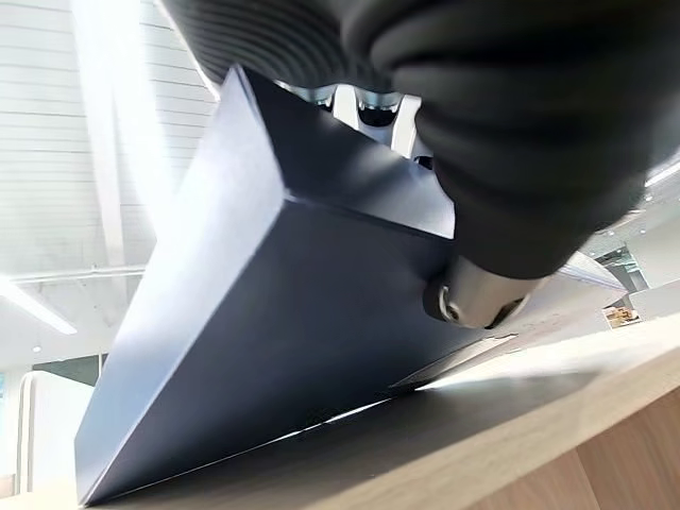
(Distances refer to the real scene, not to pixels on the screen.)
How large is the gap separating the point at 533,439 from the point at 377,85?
129mm

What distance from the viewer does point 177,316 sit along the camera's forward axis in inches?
3.63

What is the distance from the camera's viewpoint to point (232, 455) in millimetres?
164

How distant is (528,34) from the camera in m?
0.044

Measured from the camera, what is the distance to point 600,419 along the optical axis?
0.140m

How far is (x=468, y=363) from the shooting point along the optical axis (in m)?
0.241

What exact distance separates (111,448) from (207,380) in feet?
0.193

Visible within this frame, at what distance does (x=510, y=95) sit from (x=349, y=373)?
113 millimetres

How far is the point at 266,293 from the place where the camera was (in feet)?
0.255

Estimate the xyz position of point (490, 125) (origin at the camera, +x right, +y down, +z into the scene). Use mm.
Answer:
(23, -24, 55)

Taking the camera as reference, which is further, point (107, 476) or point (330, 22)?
point (107, 476)

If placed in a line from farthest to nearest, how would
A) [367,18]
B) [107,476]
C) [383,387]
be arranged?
[383,387], [107,476], [367,18]

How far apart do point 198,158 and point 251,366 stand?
2.46 inches

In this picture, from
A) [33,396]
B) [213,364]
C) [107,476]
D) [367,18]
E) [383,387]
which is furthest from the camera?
[33,396]

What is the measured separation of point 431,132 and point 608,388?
0.154 meters

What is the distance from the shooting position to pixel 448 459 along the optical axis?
107 mm

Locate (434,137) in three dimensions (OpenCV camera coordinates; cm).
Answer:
(1.6, -2.6, 6.4)

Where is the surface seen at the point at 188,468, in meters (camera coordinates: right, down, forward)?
(-0.073, 0.089, 0.153)

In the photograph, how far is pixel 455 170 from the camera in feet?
0.222

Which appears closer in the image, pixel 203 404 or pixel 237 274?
pixel 237 274

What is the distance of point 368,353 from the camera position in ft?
0.417

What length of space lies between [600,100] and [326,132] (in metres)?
0.057
